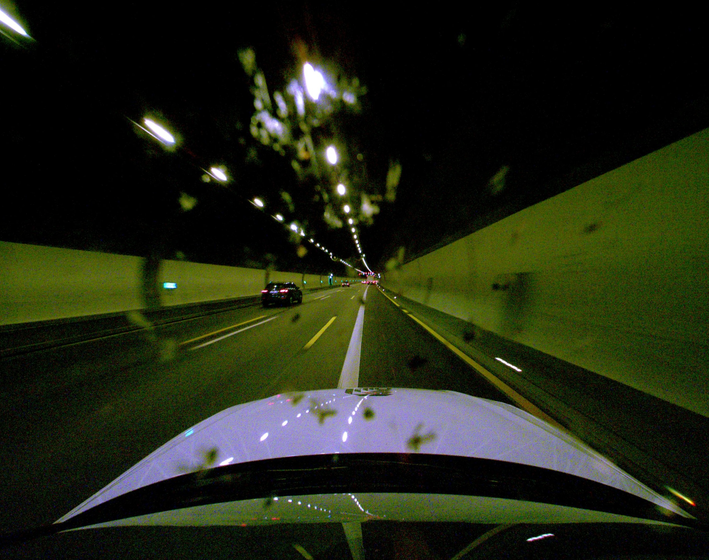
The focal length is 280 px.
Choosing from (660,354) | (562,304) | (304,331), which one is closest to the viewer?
(660,354)

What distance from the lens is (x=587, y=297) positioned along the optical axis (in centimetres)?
461

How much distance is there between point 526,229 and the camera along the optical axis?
6328 mm

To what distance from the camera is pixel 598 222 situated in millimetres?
4353

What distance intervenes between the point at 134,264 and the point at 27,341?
1107 centimetres

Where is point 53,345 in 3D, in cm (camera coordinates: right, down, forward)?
(-722, 157, 715)

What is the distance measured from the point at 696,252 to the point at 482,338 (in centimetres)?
417

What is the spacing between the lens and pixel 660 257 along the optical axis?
136 inches

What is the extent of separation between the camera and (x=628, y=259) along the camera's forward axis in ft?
12.8

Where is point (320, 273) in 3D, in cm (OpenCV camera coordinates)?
(-865, -163, 7438)

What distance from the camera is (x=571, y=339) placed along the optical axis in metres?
4.77

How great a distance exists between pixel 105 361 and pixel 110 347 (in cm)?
162

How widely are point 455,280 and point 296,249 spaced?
107 ft

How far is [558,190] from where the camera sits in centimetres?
501

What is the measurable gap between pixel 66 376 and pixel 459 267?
36.7 feet

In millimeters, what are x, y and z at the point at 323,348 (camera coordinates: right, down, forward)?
(-713, 1582, 6749)

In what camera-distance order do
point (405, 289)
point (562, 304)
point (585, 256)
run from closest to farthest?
point (585, 256) → point (562, 304) → point (405, 289)

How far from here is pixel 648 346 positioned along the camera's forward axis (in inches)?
137

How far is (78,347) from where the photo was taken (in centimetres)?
738

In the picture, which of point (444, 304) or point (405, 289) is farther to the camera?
point (405, 289)

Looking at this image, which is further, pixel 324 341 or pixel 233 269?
pixel 233 269

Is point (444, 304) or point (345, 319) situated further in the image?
point (444, 304)

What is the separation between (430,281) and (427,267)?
1000 mm
